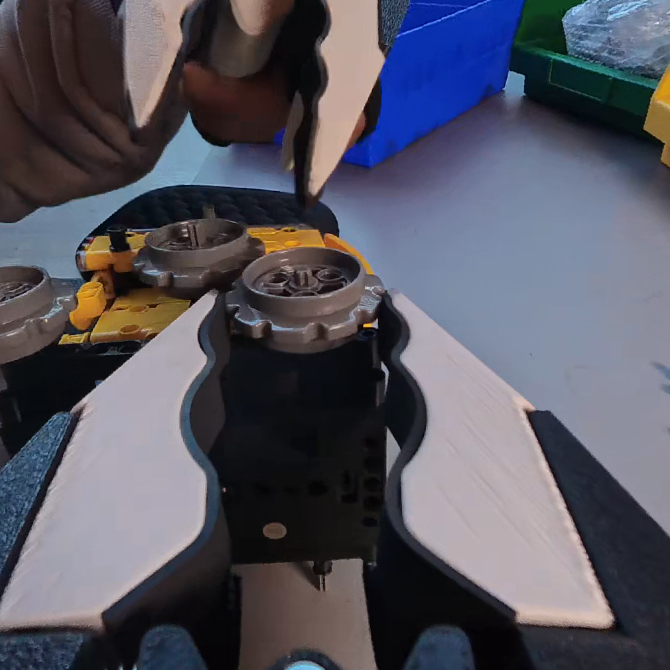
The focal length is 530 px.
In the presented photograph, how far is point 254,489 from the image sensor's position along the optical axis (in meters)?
0.151

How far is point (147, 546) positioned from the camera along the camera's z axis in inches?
2.67

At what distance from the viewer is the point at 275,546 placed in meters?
0.162

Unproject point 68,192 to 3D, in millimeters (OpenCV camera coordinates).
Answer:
(-172, -91, 337)

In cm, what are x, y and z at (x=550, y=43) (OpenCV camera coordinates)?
(23.3, -31.7, 60.2)

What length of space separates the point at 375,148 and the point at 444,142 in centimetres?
8.9

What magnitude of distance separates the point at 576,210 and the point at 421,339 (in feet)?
1.141

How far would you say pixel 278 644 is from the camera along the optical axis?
0.599ft

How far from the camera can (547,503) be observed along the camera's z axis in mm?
77

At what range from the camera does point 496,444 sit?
8.7cm

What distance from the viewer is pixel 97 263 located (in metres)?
0.165

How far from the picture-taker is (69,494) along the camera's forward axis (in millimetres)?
75

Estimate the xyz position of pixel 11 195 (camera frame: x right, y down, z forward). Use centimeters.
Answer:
(-20.8, -9.0, 33.5)

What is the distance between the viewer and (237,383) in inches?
5.40
